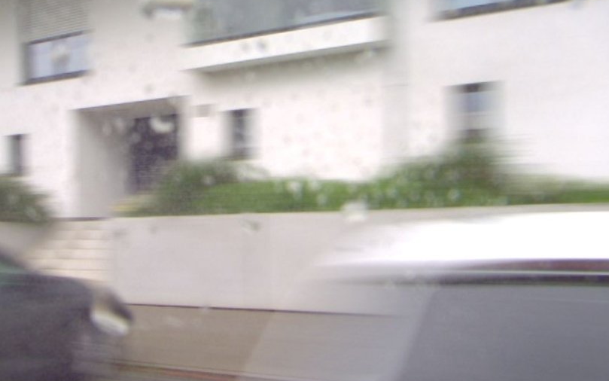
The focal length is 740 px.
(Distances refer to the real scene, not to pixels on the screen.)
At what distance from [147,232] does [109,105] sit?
179 inches

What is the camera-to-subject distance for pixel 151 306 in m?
10.8

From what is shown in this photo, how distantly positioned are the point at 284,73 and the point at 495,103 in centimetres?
350

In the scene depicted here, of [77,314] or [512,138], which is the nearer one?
[77,314]

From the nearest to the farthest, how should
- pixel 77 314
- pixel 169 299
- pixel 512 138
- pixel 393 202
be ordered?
pixel 77 314, pixel 393 202, pixel 169 299, pixel 512 138

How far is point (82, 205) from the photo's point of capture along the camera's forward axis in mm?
14952

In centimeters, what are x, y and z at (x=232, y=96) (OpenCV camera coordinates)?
(-131, -162, 1339)

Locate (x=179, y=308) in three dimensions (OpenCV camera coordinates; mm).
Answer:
(-1830, 1649, 10588)

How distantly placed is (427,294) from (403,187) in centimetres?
799

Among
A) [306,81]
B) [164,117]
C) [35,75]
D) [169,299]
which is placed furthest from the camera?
[164,117]

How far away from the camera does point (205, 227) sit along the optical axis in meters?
10.7

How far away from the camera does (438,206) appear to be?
383 inches

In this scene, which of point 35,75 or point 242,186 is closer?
point 242,186

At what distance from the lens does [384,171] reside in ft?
34.4

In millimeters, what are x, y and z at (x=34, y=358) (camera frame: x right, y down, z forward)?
(-2126, 1268, 5529)

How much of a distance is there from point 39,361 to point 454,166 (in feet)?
20.2

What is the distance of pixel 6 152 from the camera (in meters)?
15.5

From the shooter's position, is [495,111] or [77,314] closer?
[77,314]

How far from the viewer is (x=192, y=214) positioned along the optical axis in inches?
424

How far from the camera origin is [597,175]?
441 inches

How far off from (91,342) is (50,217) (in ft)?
27.4

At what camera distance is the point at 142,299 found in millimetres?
11032

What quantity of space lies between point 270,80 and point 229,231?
3569 mm
